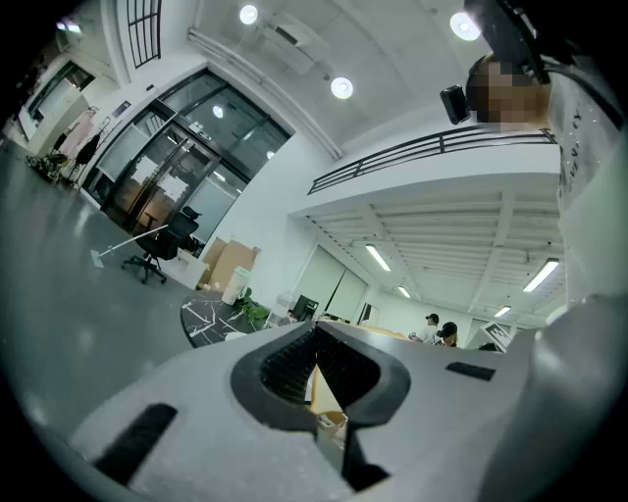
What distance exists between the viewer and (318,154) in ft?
13.301

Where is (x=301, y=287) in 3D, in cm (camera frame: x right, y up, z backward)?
(-36.6, -109.6, -419.8)

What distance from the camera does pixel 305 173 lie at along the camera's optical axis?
12.659 ft

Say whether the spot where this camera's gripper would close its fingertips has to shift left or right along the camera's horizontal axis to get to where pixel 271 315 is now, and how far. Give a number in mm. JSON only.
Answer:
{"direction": "left", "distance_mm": 225}

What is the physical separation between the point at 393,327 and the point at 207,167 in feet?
26.163

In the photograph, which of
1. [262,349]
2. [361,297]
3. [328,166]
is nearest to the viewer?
[262,349]

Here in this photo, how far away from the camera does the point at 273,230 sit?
348.7cm

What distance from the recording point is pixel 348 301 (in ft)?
17.764

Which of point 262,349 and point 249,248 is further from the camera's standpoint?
point 249,248

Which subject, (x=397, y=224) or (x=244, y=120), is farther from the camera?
(x=244, y=120)

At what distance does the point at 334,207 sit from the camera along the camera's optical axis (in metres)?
2.583

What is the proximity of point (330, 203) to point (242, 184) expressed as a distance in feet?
7.390

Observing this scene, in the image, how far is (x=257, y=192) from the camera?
3211mm

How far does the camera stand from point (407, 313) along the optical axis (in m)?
5.104

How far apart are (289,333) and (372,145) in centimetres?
433.9

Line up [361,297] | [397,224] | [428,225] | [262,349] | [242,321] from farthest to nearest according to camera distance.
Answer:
[361,297] > [397,224] > [428,225] > [242,321] > [262,349]

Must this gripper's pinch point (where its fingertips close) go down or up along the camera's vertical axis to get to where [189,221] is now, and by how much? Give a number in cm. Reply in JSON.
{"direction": "up", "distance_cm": 49.5}

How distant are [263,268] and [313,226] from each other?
1.765m

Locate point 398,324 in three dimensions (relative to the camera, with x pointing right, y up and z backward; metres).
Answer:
(3.393, -2.984, -5.123)

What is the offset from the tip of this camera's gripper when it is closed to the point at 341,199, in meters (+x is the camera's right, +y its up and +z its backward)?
(0.434, 0.865, -2.172)

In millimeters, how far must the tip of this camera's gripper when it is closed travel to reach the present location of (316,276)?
4439

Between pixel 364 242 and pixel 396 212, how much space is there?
56.44 inches

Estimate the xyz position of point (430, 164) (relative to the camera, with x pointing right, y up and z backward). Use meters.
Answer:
(1.331, 0.989, -1.303)

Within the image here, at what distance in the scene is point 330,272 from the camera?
4.789m

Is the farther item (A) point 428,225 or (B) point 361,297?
(B) point 361,297

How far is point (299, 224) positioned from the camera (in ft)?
12.720

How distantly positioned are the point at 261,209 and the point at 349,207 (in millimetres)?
2060
